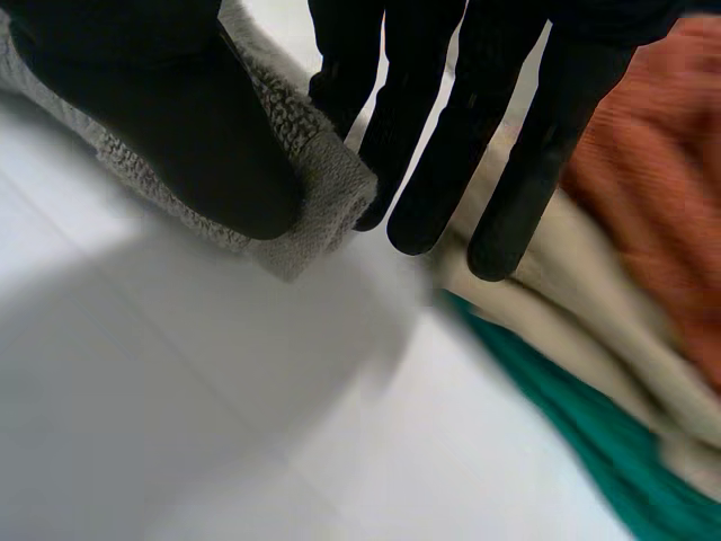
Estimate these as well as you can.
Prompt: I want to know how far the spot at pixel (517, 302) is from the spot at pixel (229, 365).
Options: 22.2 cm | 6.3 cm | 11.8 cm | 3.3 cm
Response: 11.8 cm

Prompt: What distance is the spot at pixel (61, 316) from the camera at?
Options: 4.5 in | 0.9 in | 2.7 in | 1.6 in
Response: 4.5 in

